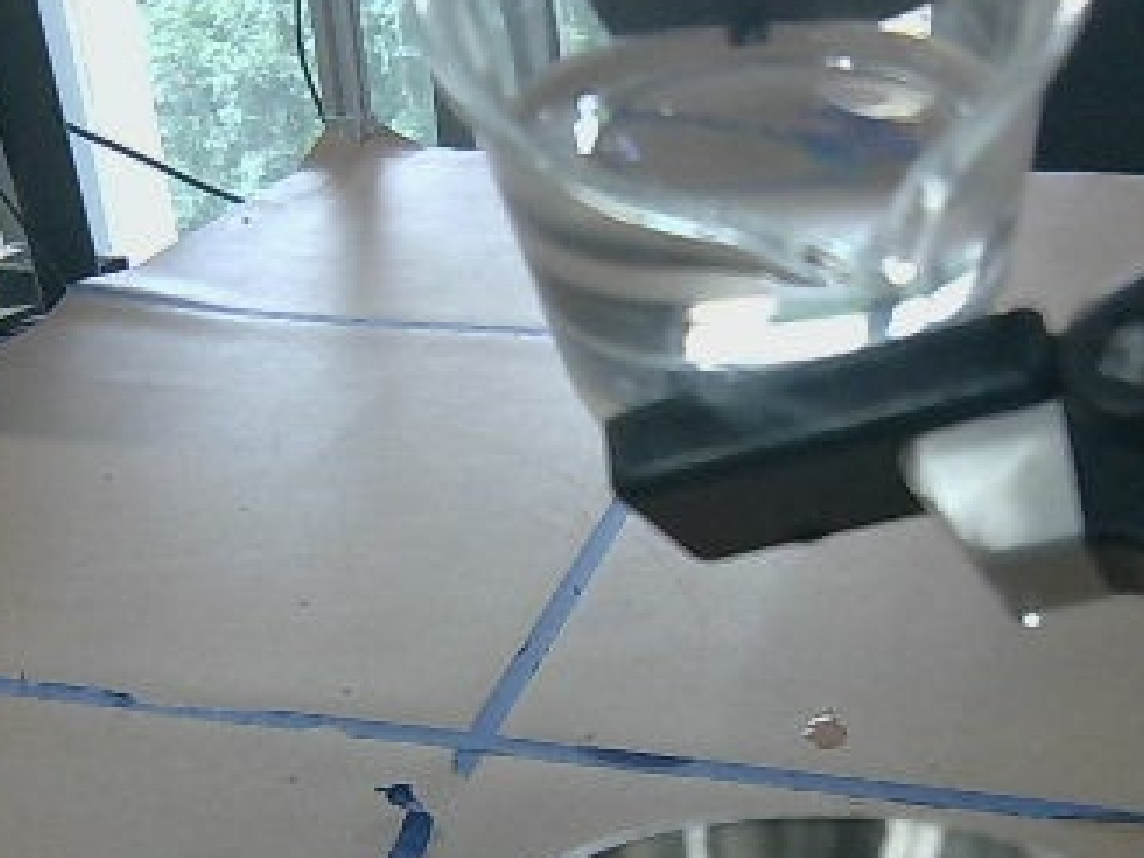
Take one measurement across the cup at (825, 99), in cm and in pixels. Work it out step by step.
Actual size ≈ 5.2 cm
Edge pixels: (453, 99), (1037, 99)
Size in pixels = 1037 - 453 = 584 px
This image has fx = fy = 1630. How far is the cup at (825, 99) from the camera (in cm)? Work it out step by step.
Distance from the camera = focal length · actual size / size in pixels = 1630 · 5.2 / 584 = 14.5 cm
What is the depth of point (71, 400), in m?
0.84
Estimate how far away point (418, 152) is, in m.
1.27
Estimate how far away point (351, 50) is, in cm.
123.4
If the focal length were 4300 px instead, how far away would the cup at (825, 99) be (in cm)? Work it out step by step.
Distance from the camera = focal length · actual size / size in pixels = 4300 · 5.2 / 584 = 38.3 cm
